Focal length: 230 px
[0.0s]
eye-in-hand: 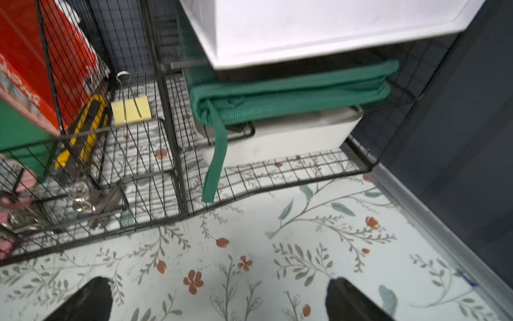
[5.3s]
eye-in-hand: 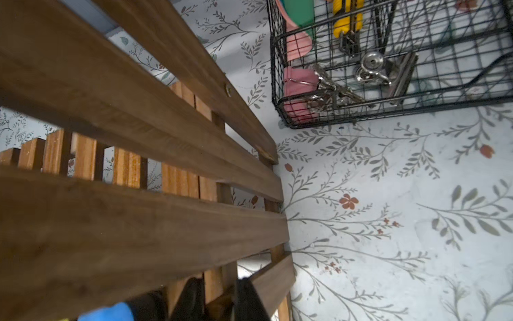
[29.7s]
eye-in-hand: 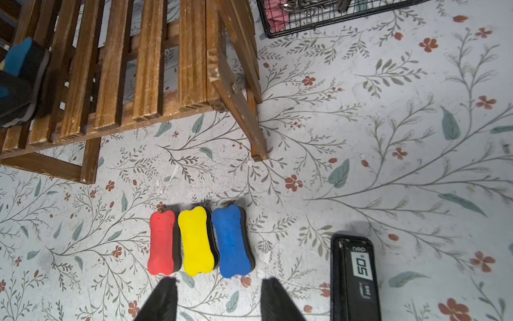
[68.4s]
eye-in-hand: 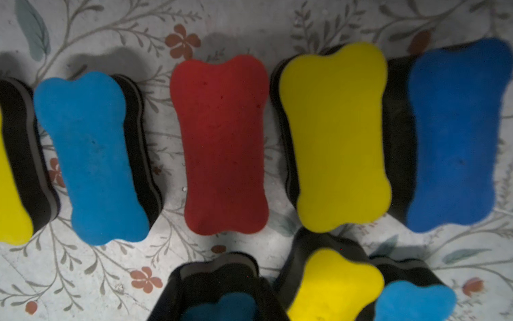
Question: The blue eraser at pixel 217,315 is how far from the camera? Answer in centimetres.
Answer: 7.9

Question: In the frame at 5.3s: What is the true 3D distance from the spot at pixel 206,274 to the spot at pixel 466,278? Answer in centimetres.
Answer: 21.7

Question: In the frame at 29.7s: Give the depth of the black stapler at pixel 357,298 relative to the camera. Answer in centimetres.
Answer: 20.2

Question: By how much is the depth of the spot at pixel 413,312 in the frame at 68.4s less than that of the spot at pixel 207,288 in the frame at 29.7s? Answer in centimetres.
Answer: 13.5

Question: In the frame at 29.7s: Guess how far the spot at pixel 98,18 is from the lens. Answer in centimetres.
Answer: 21.8

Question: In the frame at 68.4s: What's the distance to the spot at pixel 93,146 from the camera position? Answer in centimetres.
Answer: 8.6

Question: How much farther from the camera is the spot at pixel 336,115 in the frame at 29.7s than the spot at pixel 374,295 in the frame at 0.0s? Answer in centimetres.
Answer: 8.6

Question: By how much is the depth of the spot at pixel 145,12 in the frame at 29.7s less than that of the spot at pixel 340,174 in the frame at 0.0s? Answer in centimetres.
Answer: 9.1

